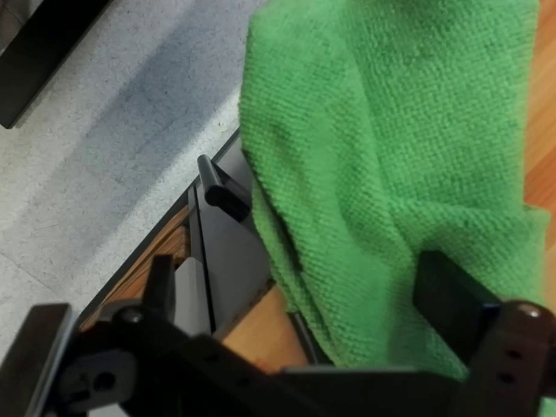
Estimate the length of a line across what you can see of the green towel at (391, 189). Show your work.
True size ≈ 8.7 cm
Endpoints: (260, 189), (522, 189)
Size in the image = 522 - 260 = 262 px
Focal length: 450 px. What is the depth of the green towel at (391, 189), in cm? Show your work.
Distance = focal length × true size / size in the image = 450 × 8.7 / 262 = 14.9 cm
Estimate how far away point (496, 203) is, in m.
0.147
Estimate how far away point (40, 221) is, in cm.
73.2
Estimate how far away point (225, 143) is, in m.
0.703
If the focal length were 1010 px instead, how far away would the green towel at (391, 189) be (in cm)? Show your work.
Distance = focal length × true size / size in the image = 1010 × 8.7 / 262 = 33.5 cm
